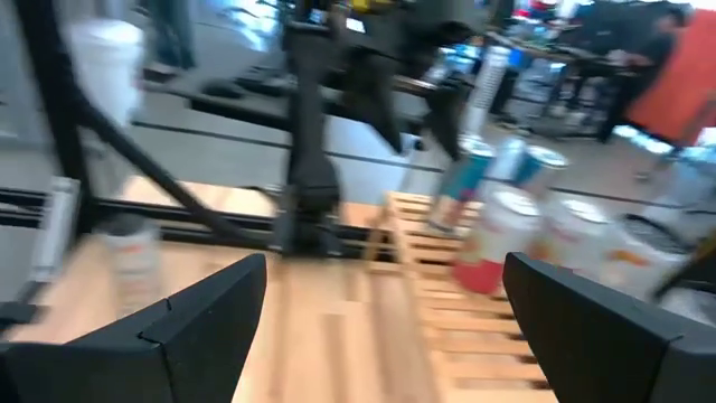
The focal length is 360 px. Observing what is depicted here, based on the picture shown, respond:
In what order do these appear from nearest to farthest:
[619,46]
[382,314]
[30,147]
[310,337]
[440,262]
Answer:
[440,262]
[310,337]
[382,314]
[30,147]
[619,46]

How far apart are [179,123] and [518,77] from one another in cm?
378.0

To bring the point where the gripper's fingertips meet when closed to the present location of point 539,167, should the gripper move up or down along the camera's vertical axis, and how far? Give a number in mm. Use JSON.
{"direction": "up", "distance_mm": 66}

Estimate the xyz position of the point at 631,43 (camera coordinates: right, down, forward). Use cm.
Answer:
(285.6, -164.6, 369.5)

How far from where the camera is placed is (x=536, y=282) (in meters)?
0.09

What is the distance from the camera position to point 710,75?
141.79 inches

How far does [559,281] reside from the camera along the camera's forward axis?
83mm

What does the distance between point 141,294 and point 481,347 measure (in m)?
0.42

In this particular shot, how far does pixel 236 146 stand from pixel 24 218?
2.06 meters

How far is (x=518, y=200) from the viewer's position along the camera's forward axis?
1.282ft

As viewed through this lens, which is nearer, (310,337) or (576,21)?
(310,337)

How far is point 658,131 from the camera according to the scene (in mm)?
3961

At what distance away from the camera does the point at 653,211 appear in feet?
10.65

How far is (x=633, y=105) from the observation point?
4037 millimetres

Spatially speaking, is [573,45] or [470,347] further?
[573,45]

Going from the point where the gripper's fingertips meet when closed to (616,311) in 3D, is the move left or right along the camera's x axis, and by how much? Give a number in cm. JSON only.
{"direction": "right", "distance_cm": 3.9}

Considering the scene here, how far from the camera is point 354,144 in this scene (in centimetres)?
299.1

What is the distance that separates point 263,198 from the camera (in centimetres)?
77.7

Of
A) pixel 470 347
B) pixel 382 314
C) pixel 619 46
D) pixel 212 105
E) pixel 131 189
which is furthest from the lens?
pixel 619 46

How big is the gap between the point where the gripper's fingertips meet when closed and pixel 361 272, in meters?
0.56

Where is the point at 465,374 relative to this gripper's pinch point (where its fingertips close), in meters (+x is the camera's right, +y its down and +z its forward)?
(0.095, 0.144, 0.233)

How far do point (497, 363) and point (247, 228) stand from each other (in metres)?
0.48

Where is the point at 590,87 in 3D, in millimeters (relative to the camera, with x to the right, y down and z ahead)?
(2806, -1369, 4272)

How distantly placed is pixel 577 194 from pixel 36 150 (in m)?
3.96

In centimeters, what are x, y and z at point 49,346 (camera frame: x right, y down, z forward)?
(-3.4, 1.6, 4.0)

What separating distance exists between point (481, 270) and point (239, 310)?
375 mm

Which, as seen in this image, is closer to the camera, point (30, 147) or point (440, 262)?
point (440, 262)
